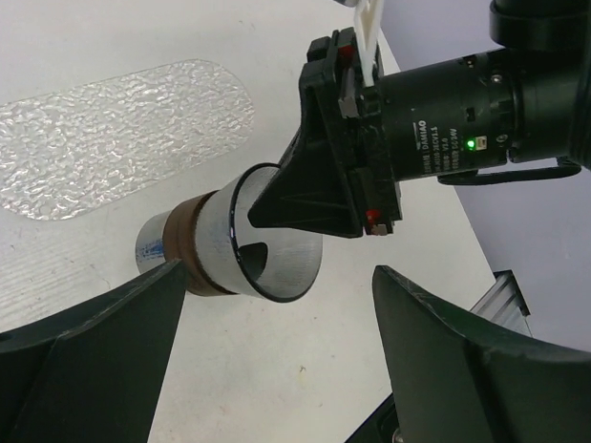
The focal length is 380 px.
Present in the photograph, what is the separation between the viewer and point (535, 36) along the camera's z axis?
0.487 ft

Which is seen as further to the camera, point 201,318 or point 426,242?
point 426,242

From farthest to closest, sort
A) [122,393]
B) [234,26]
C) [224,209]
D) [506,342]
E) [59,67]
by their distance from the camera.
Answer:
1. [234,26]
2. [59,67]
3. [224,209]
4. [122,393]
5. [506,342]

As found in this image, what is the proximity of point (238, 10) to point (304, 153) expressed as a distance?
39.1cm

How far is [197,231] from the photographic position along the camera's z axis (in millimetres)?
217

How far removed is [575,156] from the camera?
0.17m

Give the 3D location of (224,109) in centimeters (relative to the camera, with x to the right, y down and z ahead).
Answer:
(-8.6, -13.5, 45.5)

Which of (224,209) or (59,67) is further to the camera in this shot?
(59,67)

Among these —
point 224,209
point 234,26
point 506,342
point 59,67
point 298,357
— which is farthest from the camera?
point 234,26

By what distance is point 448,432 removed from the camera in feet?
0.25

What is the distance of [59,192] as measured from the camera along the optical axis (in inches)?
13.50

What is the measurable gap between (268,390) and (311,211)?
264mm

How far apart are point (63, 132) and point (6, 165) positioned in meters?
0.06

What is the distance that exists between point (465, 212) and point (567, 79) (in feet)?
1.81

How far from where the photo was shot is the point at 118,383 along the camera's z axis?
93 millimetres

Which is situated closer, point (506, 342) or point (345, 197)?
point (506, 342)

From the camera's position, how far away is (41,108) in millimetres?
349

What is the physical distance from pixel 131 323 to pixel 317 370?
0.39 metres

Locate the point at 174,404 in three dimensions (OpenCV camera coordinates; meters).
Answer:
(-0.118, 0.177, 0.357)

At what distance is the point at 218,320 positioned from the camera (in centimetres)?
39.7

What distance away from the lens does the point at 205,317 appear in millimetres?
390

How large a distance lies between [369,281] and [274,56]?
333mm

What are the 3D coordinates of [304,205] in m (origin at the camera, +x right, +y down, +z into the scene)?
(0.005, -0.010, 0.232)
